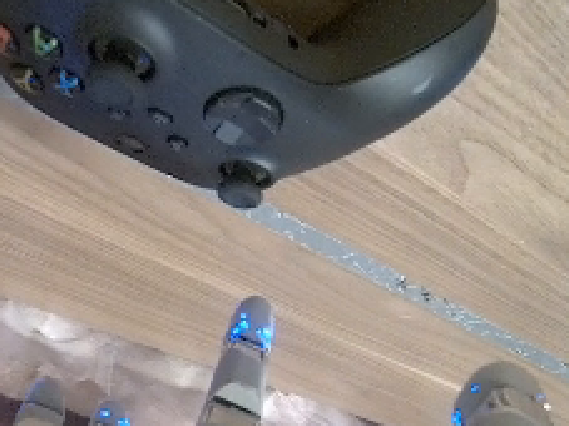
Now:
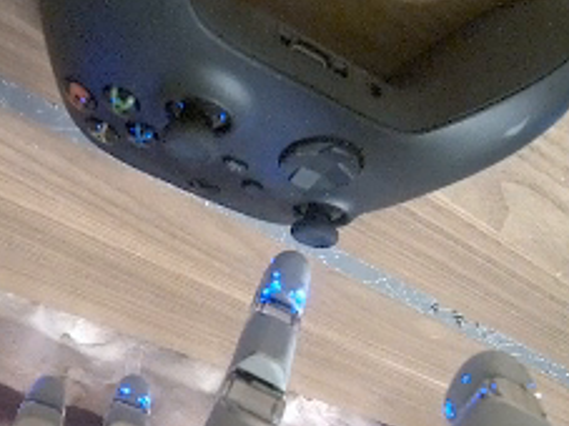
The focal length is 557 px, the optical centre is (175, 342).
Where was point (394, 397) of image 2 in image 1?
[369, 387]
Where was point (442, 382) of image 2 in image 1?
[417, 369]
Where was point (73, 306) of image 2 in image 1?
[43, 301]
